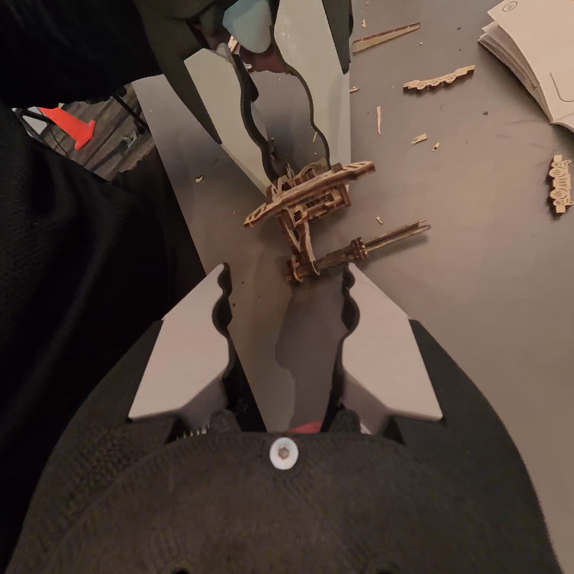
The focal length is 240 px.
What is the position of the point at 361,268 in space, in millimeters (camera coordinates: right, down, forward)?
(47, -12, 153)

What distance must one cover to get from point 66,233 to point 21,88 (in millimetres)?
214

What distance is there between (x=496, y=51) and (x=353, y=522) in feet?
0.81

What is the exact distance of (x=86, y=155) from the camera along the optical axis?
2.65 metres

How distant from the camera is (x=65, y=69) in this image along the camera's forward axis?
0.23 meters

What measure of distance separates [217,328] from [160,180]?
309mm

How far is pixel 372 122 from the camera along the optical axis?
0.603 feet

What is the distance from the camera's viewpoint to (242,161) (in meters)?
0.15

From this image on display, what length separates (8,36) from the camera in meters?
0.21

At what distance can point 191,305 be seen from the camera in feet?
0.32

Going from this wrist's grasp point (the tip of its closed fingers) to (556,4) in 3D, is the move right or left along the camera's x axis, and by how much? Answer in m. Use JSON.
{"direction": "right", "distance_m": 0.145}

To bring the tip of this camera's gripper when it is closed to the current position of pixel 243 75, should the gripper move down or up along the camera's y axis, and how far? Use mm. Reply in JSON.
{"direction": "up", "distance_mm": 102}

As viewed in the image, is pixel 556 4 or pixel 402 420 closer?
pixel 402 420

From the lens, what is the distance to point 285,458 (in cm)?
5.4

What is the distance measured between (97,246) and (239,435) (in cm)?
19.0

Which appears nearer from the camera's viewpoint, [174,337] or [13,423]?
[174,337]

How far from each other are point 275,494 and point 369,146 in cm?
20.6

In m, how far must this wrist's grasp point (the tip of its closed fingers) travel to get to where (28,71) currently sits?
0.32

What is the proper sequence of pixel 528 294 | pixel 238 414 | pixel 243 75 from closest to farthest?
pixel 528 294
pixel 243 75
pixel 238 414

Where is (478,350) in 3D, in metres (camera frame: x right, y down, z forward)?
(0.091, 0.030, 0.115)

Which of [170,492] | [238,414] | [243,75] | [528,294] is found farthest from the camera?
[238,414]

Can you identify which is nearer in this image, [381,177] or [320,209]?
[320,209]

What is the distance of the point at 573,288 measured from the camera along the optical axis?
4.17 inches

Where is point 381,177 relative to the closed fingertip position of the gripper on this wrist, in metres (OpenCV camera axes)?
(0.065, -0.061, 0.014)

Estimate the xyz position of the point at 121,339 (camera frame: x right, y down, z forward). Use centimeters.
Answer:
(-13.1, 4.1, 19.0)

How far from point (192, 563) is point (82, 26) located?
13.26 inches

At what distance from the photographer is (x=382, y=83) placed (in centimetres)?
19.1
